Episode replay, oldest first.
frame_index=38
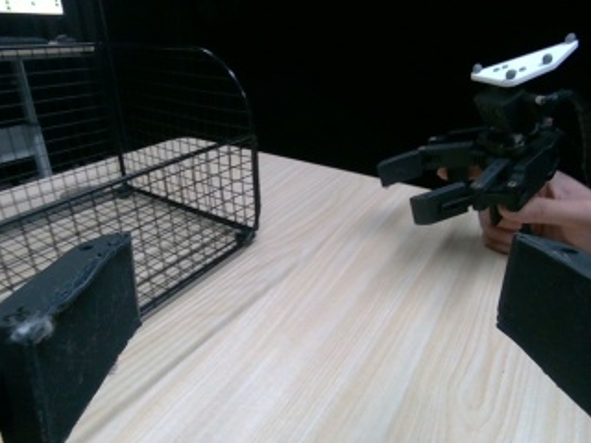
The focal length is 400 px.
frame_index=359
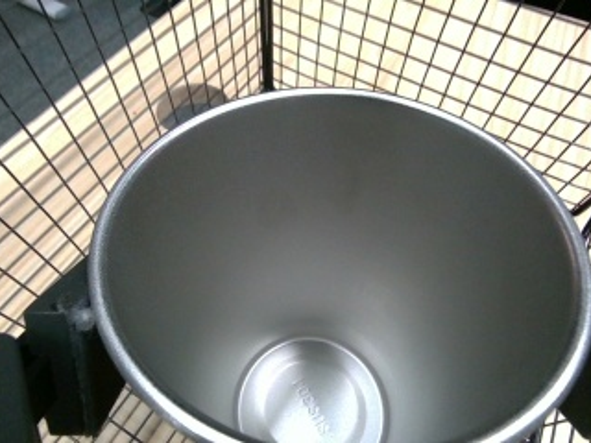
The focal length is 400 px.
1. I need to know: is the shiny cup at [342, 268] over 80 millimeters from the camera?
yes
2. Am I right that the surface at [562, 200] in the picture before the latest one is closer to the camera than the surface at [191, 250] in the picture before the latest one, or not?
yes
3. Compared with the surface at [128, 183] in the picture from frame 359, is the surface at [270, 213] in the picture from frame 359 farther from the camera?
yes
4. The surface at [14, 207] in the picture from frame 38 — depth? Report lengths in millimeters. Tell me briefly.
The depth is 433 millimeters.
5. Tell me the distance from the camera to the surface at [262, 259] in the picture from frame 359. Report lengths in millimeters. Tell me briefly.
Roughly 117 millimeters.
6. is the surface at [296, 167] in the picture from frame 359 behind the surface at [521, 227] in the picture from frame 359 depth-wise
yes
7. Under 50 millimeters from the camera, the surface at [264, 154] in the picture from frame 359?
no
